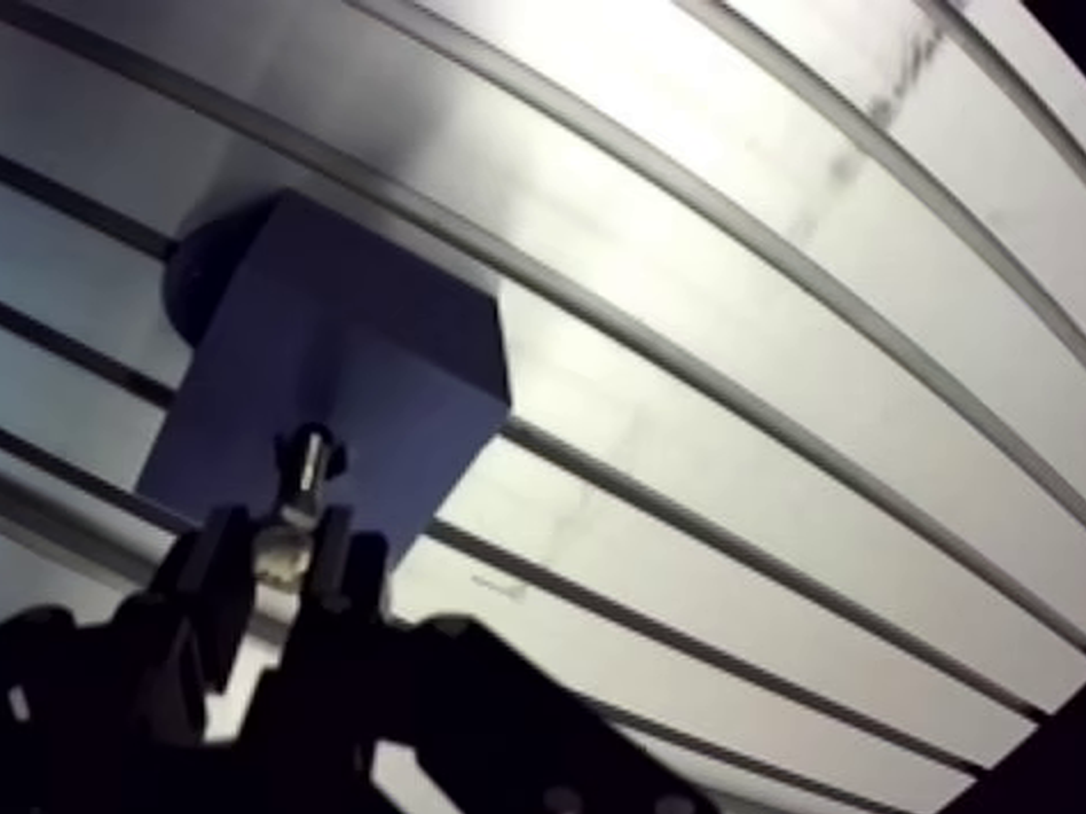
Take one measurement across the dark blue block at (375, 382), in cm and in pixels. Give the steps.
Physical span ≈ 7.8 cm
Endpoints: (193, 345), (507, 409)
Span in the image = √((507 − 193)² + (409 − 345)²) = 320 px
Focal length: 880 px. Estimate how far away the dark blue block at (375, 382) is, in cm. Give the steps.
Distance = focal length × physical span / span in the image = 880 × 7.8 / 320 = 21.4 cm
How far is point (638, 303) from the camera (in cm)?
27.3
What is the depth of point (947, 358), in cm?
28.1
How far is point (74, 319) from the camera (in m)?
0.276
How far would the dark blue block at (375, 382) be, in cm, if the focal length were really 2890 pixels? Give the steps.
Distance = focal length × physical span / span in the image = 2890 × 7.8 / 320 = 70.4 cm
